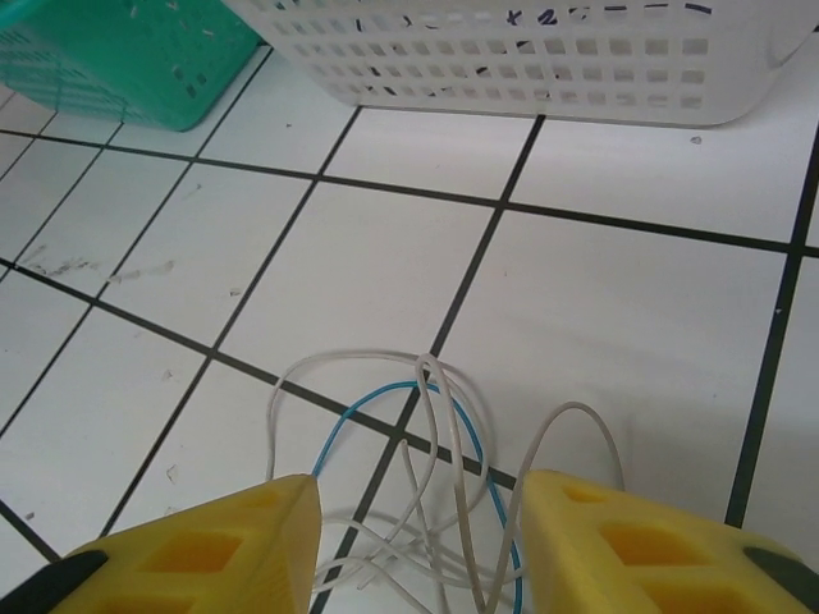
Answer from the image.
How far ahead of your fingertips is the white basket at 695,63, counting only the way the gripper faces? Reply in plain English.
Roughly 102 mm ahead of the tips.
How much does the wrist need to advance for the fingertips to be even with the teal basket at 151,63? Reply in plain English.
Approx. 235 mm.
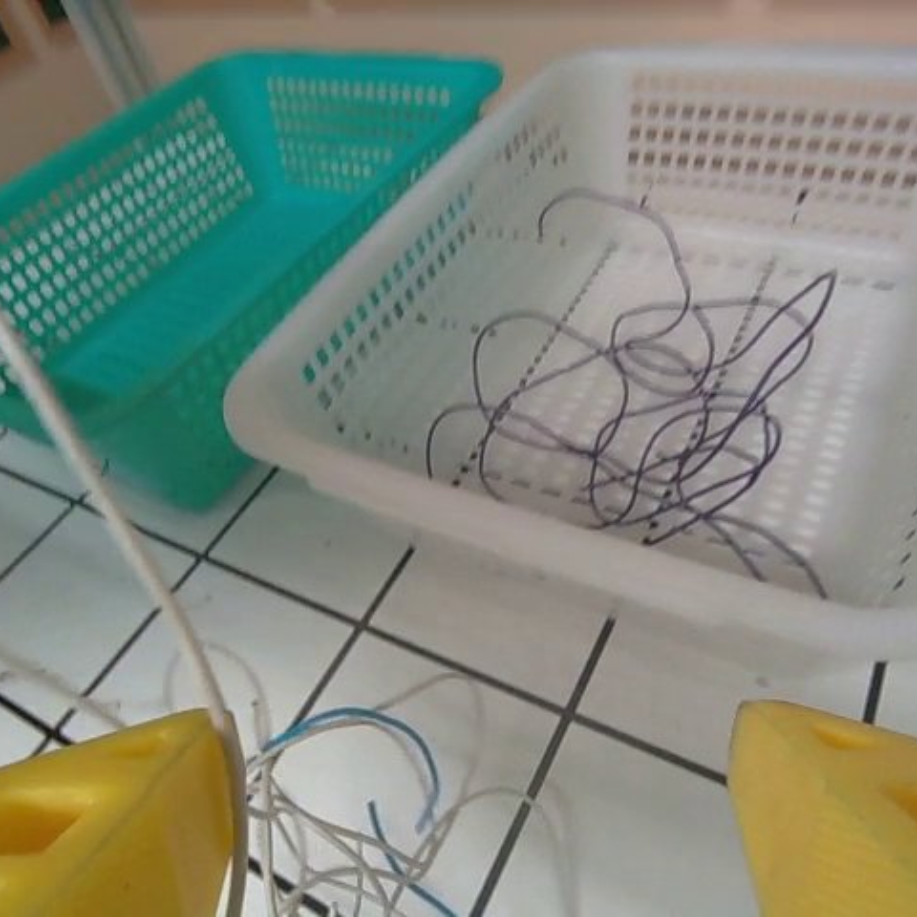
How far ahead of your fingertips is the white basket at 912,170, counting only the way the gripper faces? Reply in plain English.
Roughly 364 mm ahead of the tips.
